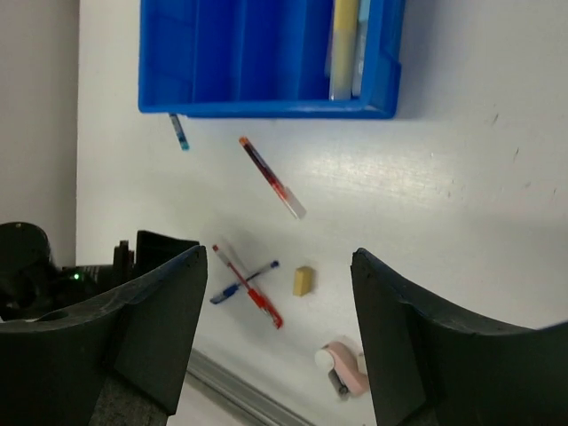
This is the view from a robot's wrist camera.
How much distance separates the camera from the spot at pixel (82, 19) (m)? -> 0.726
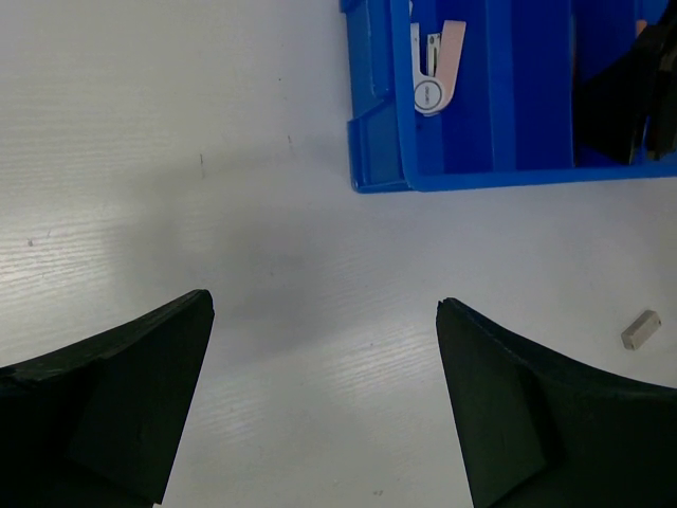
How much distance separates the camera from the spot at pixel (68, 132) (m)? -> 0.245
